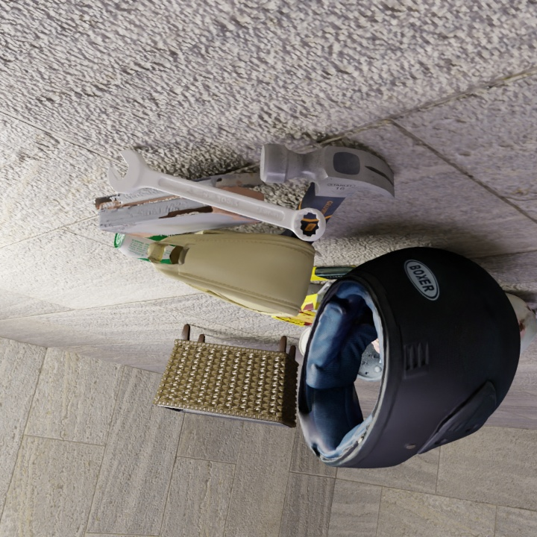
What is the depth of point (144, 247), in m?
0.931
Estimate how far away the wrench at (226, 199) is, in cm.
67.0
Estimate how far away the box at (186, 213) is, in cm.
76.3
